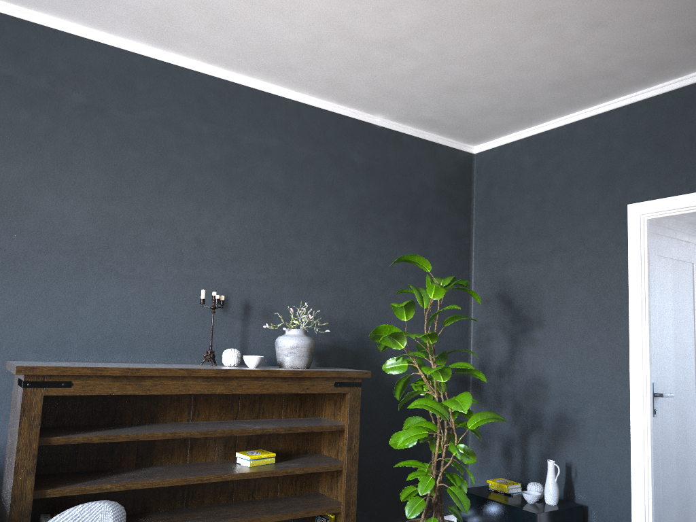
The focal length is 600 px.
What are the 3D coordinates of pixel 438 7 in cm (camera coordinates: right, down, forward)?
(45, -130, 299)

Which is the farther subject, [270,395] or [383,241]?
[383,241]

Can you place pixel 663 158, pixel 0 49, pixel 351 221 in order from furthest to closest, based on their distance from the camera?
pixel 351 221 → pixel 663 158 → pixel 0 49

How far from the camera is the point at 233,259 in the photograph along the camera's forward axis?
147 inches

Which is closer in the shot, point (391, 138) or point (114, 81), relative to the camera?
point (114, 81)

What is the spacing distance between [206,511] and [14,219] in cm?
186

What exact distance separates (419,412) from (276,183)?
198cm

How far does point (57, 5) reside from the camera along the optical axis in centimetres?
312

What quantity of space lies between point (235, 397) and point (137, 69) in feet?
6.59

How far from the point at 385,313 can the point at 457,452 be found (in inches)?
55.9

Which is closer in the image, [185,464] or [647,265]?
[185,464]

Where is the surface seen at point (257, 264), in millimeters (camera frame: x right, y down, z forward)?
(-571, -37, 3824)

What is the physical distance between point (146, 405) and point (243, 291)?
34.6 inches

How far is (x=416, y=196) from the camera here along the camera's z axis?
4623 millimetres

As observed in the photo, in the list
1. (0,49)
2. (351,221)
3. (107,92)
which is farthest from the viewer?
(351,221)

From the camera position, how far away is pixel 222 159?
12.3 ft

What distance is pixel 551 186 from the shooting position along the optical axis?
4.34 m

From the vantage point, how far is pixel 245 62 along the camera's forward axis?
367 cm

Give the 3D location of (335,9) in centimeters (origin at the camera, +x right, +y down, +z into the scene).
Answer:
(-6, -132, 305)

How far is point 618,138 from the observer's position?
394cm

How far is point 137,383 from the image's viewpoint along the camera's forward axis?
2944 mm

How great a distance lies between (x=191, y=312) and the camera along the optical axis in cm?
356

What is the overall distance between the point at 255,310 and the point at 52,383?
133 centimetres
